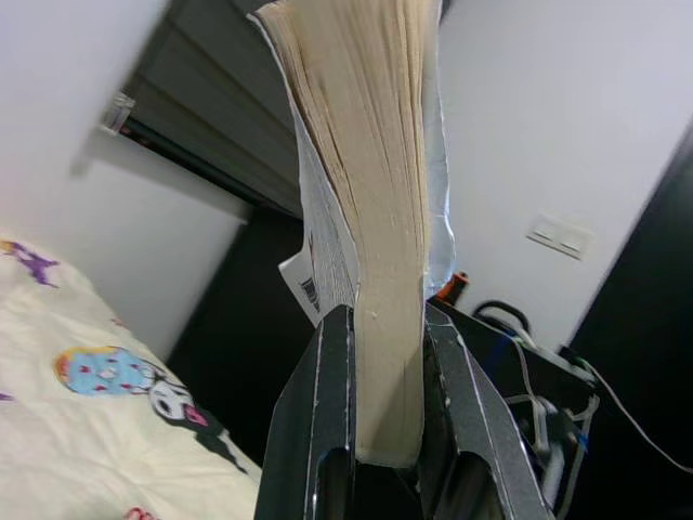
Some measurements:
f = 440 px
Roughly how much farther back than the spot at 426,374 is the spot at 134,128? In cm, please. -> 84.1
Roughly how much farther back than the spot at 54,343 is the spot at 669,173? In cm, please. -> 37.6
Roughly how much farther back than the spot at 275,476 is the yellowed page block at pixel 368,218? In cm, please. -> 3.2
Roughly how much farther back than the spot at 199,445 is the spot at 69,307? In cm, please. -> 25.2
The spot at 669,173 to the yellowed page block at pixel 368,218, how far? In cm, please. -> 139.8
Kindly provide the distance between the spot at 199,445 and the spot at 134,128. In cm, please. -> 65.0
